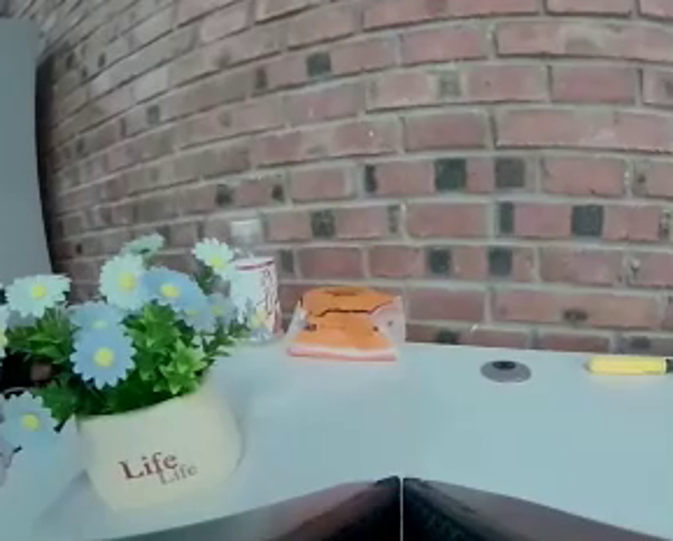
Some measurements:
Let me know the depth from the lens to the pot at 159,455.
about 0.236 metres
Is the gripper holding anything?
No, the gripper doesn't appear to be holding or touching anything.
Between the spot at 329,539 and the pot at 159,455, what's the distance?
about 0.228 metres
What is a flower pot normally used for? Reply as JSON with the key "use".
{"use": "holding plants or flowers"}
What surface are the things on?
They are on a white tabletop in front of a brick wall.
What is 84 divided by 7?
84 divided by 7 is 12.
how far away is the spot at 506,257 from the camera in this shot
about 0.431 metres
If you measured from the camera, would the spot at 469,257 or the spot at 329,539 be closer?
the spot at 329,539
